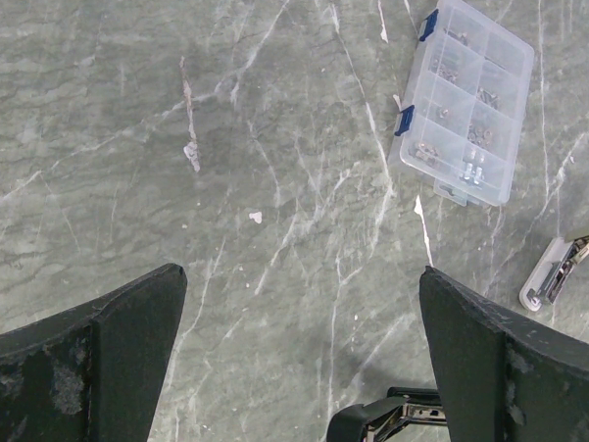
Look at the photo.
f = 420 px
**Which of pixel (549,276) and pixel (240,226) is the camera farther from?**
pixel (549,276)

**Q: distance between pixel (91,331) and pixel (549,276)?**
0.53 metres

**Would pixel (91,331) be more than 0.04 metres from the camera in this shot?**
yes

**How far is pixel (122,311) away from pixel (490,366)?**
0.09 metres

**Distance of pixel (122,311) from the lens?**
0.10 metres

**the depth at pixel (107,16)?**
0.37 metres

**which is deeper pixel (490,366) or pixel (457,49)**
pixel (457,49)

